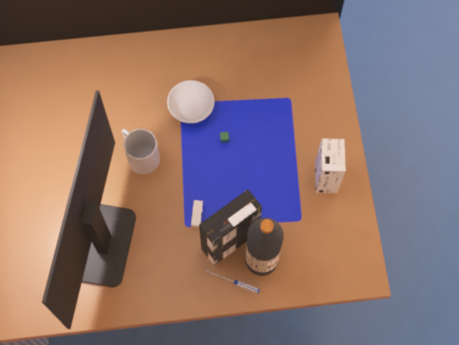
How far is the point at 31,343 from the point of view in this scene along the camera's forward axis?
106.91 inches

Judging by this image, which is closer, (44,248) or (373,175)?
(44,248)

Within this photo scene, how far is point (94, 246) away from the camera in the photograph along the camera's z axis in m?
2.180

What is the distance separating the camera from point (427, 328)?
9.962 ft

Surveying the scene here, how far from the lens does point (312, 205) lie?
2.306 m

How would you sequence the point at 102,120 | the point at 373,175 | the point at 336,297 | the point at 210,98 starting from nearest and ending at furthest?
the point at 102,120 → the point at 336,297 → the point at 210,98 → the point at 373,175

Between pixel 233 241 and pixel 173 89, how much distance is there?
0.497m

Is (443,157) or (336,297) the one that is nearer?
(336,297)

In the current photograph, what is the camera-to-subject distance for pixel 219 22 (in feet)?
8.194

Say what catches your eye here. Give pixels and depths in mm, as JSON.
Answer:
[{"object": "box", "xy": [330, 165], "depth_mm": 2163}, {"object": "monitor", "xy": [89, 225], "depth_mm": 2000}]

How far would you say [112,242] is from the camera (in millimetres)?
2256

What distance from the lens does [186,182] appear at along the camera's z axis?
7.638ft

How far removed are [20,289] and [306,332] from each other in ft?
3.905

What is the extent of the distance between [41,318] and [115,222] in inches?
12.41

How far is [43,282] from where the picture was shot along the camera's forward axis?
2227mm

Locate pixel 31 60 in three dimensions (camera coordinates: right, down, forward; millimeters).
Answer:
(-580, -326, 2460)

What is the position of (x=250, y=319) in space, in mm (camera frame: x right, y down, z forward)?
(77, 531, 3045)

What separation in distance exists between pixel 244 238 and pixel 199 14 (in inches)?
26.80
